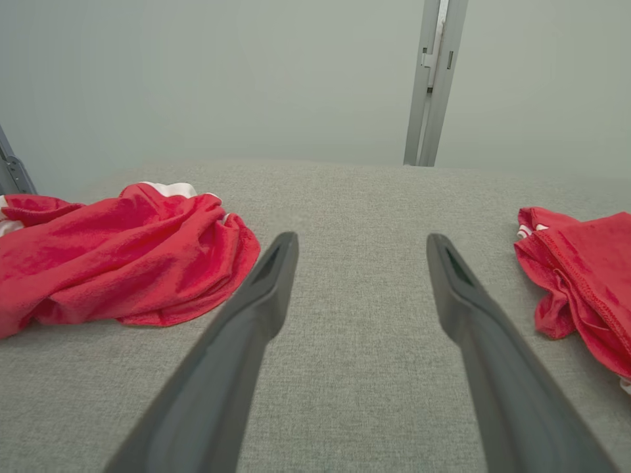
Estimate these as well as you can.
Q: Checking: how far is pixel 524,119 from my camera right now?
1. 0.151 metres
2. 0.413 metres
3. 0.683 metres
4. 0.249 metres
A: 3.
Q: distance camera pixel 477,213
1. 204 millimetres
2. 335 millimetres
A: 2.
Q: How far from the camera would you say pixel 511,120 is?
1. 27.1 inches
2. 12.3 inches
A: 1.
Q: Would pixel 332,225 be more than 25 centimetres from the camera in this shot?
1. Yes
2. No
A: 1.
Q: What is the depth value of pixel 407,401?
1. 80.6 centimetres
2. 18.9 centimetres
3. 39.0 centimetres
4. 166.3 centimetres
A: 2.
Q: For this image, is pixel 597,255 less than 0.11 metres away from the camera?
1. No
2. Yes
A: 1.
